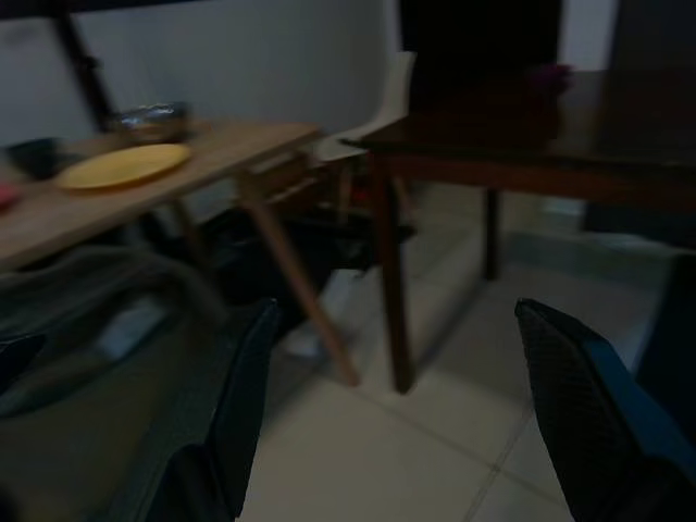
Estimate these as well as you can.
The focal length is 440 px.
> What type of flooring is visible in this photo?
Pale tiled flooring
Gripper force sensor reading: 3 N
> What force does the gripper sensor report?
3 N
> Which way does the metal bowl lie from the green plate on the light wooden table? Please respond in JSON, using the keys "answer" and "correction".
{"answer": "The metal bowl is behind the plate.", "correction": "The plate is yellow, not green."}
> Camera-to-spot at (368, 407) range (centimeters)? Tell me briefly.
That's 102.0 cm.
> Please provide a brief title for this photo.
Two Tables in a Dim Room
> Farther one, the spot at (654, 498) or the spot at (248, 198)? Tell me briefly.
The spot at (248, 198) is more distant.
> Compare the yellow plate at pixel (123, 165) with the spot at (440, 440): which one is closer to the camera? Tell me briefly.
That's the yellow plate at pixel (123, 165).
